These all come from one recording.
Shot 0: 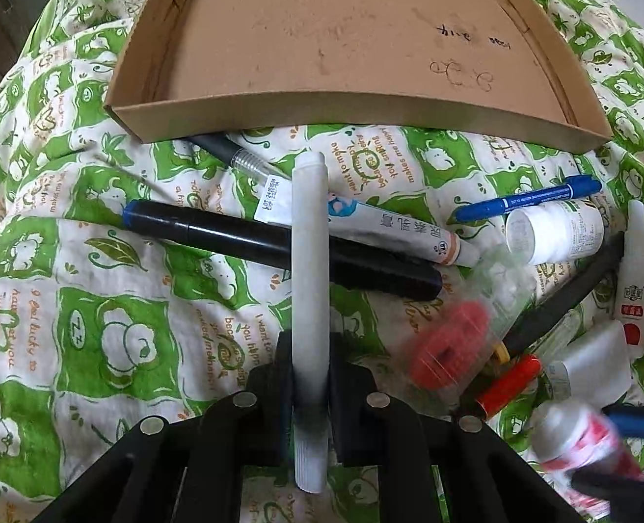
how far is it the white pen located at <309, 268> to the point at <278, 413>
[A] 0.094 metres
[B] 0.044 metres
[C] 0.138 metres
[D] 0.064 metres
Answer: B
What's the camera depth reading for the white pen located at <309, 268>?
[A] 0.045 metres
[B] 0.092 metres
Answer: B
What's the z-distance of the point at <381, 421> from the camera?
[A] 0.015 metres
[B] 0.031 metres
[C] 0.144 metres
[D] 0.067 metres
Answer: D
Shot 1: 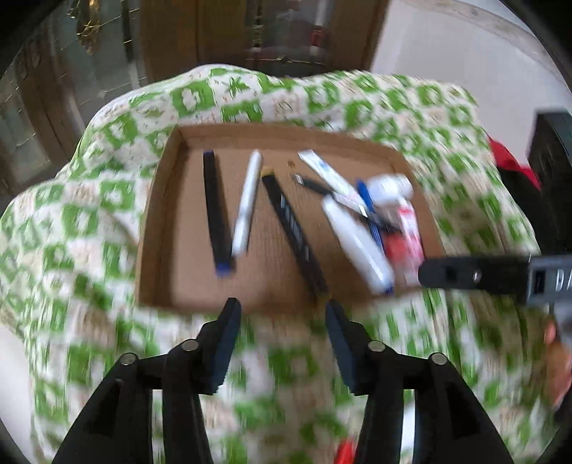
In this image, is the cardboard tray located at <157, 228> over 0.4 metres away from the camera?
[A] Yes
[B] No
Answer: B
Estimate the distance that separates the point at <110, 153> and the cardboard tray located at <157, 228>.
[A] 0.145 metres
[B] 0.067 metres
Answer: A
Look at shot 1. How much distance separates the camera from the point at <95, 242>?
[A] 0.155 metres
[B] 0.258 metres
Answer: A
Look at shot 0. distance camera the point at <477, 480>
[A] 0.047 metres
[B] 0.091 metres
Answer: A
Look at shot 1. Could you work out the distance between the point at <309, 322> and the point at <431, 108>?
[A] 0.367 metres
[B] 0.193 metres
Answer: A
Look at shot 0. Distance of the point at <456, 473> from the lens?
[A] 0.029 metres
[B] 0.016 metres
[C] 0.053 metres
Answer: C
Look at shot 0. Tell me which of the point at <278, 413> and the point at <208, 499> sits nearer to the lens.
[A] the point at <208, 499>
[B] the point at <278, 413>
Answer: A
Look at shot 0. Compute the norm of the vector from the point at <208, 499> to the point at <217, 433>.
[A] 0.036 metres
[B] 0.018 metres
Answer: B
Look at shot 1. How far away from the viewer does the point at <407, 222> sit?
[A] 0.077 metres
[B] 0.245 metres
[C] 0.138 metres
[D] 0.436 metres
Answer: B
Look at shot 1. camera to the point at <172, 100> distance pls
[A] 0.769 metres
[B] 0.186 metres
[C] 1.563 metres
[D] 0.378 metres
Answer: B
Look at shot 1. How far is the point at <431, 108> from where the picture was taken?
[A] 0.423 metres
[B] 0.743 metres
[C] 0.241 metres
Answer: C
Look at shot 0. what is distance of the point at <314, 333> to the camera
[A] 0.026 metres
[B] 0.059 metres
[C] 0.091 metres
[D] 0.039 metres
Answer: C
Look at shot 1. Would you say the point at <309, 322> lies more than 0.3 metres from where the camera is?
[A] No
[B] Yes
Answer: A
